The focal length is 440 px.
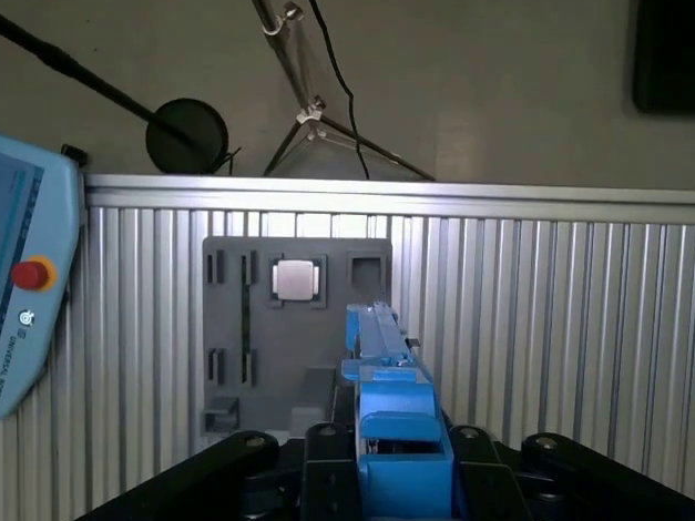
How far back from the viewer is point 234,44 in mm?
1269

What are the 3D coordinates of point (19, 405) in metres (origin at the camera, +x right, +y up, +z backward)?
(-0.379, -0.167, -0.496)

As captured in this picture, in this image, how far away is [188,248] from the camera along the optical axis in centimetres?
48.1

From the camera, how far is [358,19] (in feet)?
4.120

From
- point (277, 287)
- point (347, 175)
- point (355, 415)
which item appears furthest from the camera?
point (347, 175)

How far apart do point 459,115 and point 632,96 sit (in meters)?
0.511

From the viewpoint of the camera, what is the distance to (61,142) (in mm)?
1297

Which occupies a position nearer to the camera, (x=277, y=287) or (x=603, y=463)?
(x=603, y=463)

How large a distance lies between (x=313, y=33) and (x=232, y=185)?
3.197 ft

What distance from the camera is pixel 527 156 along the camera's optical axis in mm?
1285

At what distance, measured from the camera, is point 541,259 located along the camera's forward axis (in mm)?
476

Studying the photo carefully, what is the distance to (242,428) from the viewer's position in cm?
48.3

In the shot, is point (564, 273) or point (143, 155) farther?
point (143, 155)

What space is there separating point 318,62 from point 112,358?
1058mm

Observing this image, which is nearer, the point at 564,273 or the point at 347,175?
the point at 564,273

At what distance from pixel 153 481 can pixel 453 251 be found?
0.427 m

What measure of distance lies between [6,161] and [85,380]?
25.0 cm

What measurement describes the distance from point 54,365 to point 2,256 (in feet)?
0.441

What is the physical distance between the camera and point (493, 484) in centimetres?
8.0

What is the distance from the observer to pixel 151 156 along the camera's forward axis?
1.265 meters

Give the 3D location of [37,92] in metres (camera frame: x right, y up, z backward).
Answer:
(-0.930, 0.503, -1.288)

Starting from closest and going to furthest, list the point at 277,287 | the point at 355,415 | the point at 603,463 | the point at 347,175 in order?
the point at 603,463, the point at 355,415, the point at 277,287, the point at 347,175

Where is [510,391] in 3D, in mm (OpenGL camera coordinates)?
(183, -148, -485)
